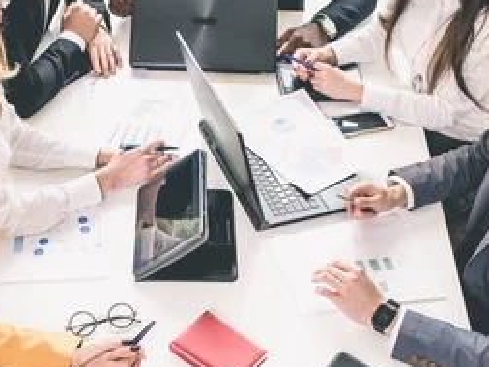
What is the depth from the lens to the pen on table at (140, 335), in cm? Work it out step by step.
Opposite edges: (123, 344), (154, 320)
Actual size parallel to the image plane ≈ 7.2 cm
Size in pixels = √((154 - 123)² + (344 - 320)²) = 39 px
Focal length ≈ 790 px
Distance from the camera = focal length · actual size / size in pixels = 790 · 7.2 / 39 = 145.8 cm
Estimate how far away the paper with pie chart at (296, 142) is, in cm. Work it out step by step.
Opposite edges: (258, 100), (332, 186)
Actual size parallel to the image plane ≈ 29.4 cm
Size in pixels = √((332 - 258)² + (186 - 100)²) = 113 px
Distance from the camera = focal length · actual size / size in pixels = 790 · 29.4 / 113 = 205.5 cm
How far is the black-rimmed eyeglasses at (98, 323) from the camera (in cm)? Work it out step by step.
Opposite edges: (65, 330), (139, 315)
Actual size parallel to the image plane ≈ 15.0 cm
Size in pixels = √((139 - 65)² + (330 - 315)²) = 76 px
Distance from the camera = focal length · actual size / size in pixels = 790 · 15.0 / 76 = 155.9 cm
